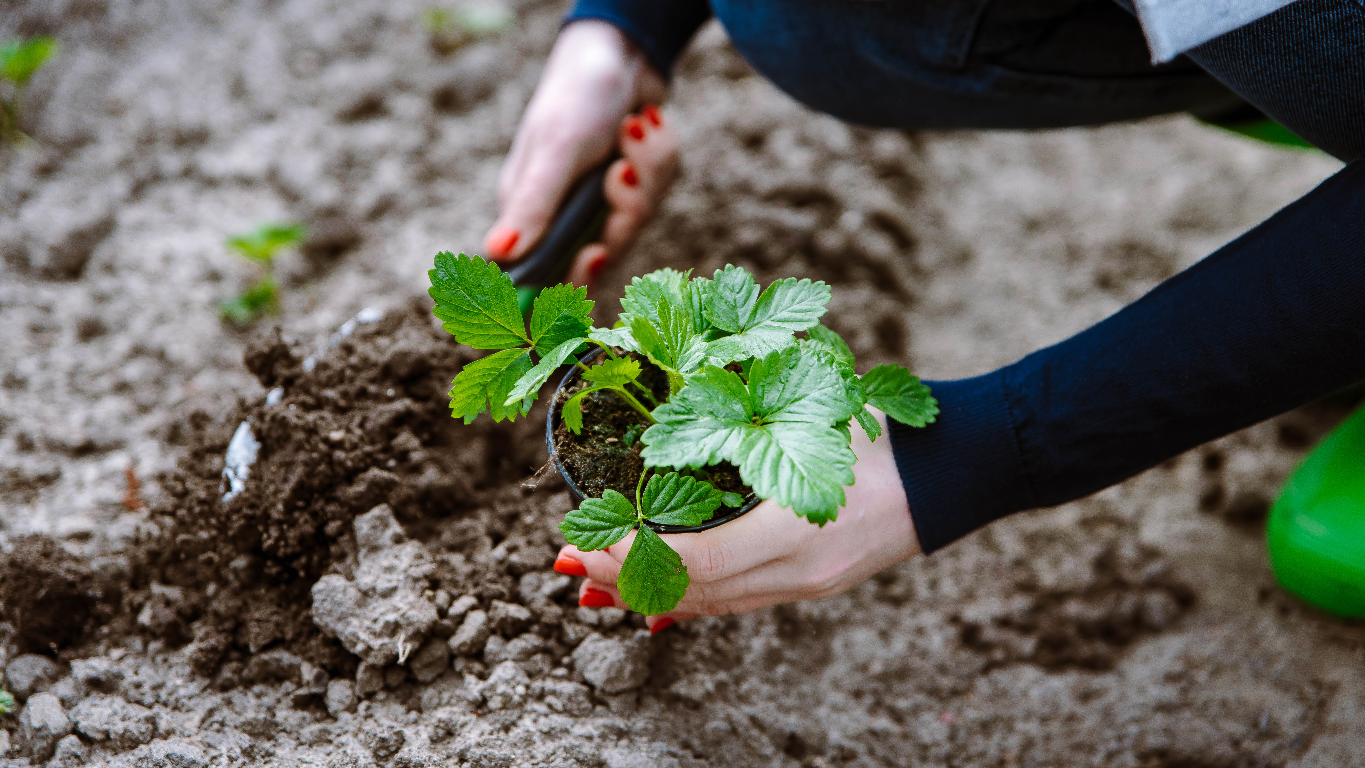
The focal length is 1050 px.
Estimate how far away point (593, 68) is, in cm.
72.9
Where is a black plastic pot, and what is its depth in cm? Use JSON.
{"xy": [578, 491], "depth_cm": 48.7}
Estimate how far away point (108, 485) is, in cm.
65.9
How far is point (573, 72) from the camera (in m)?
0.729
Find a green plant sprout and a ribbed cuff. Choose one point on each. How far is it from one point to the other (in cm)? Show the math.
Green plant sprout: pixel (703, 403), depth ~ 43.3 cm
Ribbed cuff: pixel (961, 462), depth ~ 52.2 cm
Gap in the image plane ~ 13.4 cm
Depth gap = 52.2 - 43.3 = 8.9 cm
Straight-line distance = sqrt(gap in the image plane**2 + depth gap**2) = sqrt(13.4**2 + 8.9**2) = 16.1 cm
